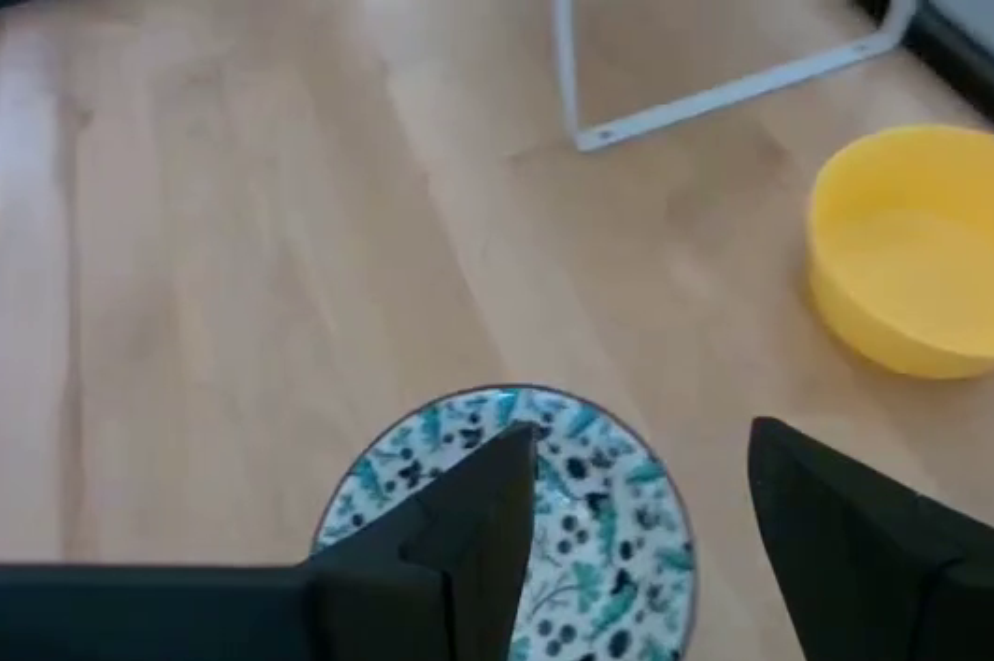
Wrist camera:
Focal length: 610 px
Operator: How far off are the gripper fingertips from the blue-patterned bowl at pixel x=604, y=618? I need it in inches. Leave out the unit.
Robot: 5.1
Operator: How far to the side of the end effector does the yellow bowl at pixel x=970, y=260 lie? I need it in inches.
Robot: right: 6.9
Operator: From the tips of the fingers, how far forward along the approach axis is the yellow bowl at pixel x=970, y=260? I need it in inches. Leave out the unit.
Robot: 7.4
